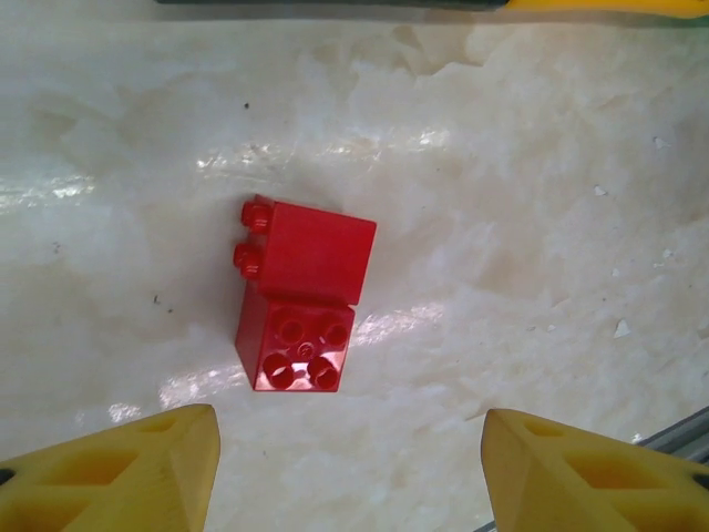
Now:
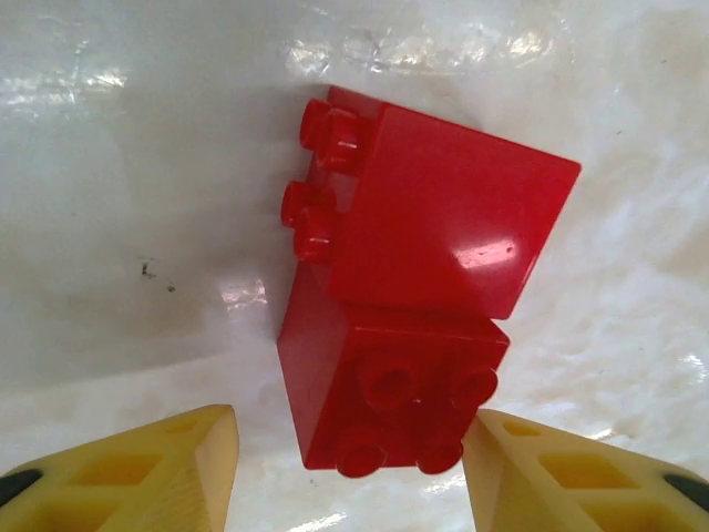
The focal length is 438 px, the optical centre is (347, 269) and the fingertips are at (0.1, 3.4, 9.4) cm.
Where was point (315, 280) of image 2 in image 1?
[252, 290]
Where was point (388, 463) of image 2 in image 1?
[297, 377]
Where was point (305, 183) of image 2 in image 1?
[245, 243]
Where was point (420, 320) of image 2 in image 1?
[306, 302]
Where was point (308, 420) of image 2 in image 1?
[252, 359]
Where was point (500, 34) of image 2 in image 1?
[344, 161]
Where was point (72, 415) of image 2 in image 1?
[106, 399]
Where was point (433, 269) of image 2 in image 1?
[311, 277]
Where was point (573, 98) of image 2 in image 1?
[391, 191]
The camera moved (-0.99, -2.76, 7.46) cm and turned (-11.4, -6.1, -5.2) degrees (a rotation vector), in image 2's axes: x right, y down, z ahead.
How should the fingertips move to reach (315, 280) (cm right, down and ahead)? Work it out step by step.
In image 1: (252, 290)
Lens distortion: small
Corrected for the turn = (252, 290) rotated by (11.4, 6.1, 5.2) degrees = (302, 196)
Parallax in y = 196 - 280 = -84 px
Pixels from centre = 196 - 269 = -73 px
Depth = (focal length * move down - pixels from centre * move ahead) / parallax = (438 * (-2.76) - (-73) * 7.46) / (-84) = (-1208.88 - (-544.58)) / (-84) = -664.3 / (-84) = 7.9 cm
Right of the camera = (x - centre x) * depth / focal length = (315 - 347) * 7.9 / 438 = -0.6 cm
Down from the camera = (y - centre y) * depth / focal length = (280 - 269) * 7.9 / 438 = 0.2 cm
Offset = (right, down, depth) - fingertips = (-0.6, 0.2, 7.9) - (0.1, 3.4, 9.4) = (-0.7, -3.2, -1.5) cm
Between the fingers? no
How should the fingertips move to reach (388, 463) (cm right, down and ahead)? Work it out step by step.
In image 1: (297, 377)
Lens distortion: small
Corrected for the turn = (297, 377) rotated by (11.4, 6.1, 5.2) degrees = (339, 285)
Parallax in y = 285 - 463 = -178 px
Pixels from centre = 285 - 269 = 16 px
Depth = (focal length * move down - pixels from centre * move ahead) / parallax = (438 * (-2.76) - 16 * 7.46) / (-178) = (-1208.88 - 119.36) / (-178) = -1328.24 / (-178) = 7.5 cm
Right of the camera = (x - centre x) * depth / focal length = (388 - 347) * 7.5 / 438 = 0.7 cm
Down from the camera = (y - centre y) * depth / focal length = (463 - 269) * 7.5 / 438 = 3.3 cm
Offset = (right, down, depth) - fingertips = (0.7, 3.3, 7.5) - (0.1, 3.4, 9.4) = (0.6, -0.1, -1.9) cm
Between the fingers? yes
